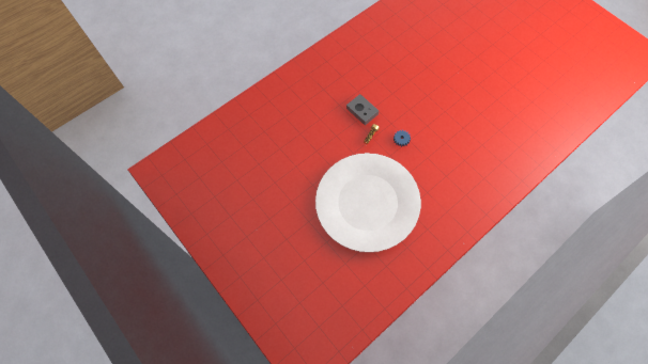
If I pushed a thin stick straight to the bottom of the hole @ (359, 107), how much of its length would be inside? 11 mm
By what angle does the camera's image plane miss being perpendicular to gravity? 23°
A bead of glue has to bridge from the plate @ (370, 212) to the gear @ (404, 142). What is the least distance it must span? 43 mm
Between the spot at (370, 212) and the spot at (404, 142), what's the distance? 183 mm
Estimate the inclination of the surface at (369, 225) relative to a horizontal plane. 1°
